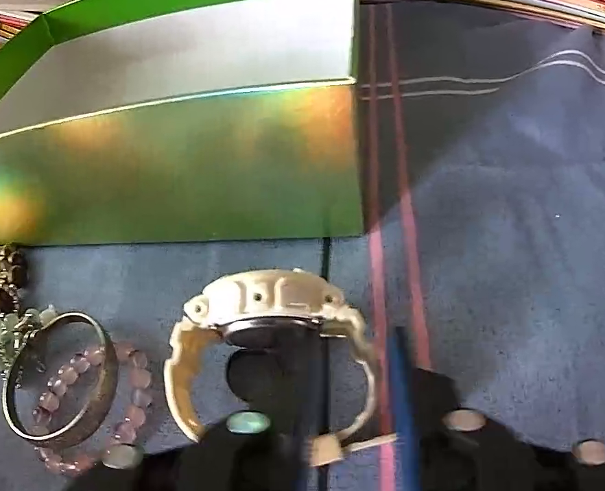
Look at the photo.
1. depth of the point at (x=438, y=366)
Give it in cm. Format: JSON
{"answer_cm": 13.5}
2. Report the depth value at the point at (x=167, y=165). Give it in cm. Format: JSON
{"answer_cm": 14.7}
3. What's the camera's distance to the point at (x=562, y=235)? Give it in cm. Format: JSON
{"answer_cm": 15.8}
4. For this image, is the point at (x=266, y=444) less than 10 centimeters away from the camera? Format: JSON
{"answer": true}
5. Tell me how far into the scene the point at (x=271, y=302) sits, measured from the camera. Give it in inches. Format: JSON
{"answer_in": 4.6}
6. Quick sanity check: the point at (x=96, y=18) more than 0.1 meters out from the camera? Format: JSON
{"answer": true}
